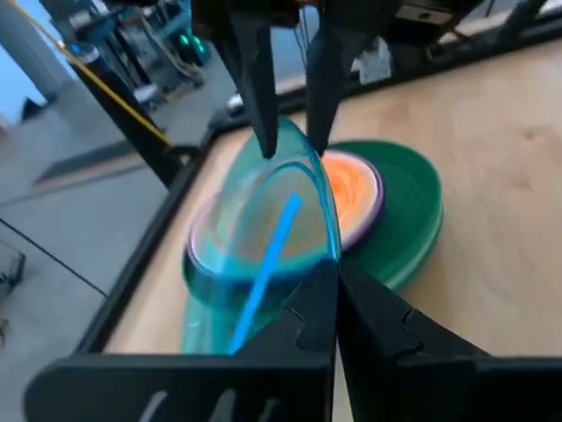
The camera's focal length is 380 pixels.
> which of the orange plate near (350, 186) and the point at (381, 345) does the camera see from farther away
The more distant is the orange plate near (350, 186).
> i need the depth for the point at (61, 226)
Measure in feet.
It's 10 ft away.
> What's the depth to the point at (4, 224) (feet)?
10 ft, roughly.
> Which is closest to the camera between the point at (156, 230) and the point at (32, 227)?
the point at (156, 230)
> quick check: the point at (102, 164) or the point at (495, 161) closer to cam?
That's the point at (495, 161).
